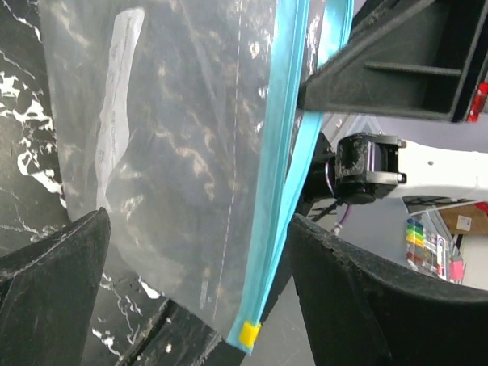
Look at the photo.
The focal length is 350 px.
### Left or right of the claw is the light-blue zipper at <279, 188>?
Pretty sure it's right.

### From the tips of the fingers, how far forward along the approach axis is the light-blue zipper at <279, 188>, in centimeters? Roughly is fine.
Roughly 2 cm.

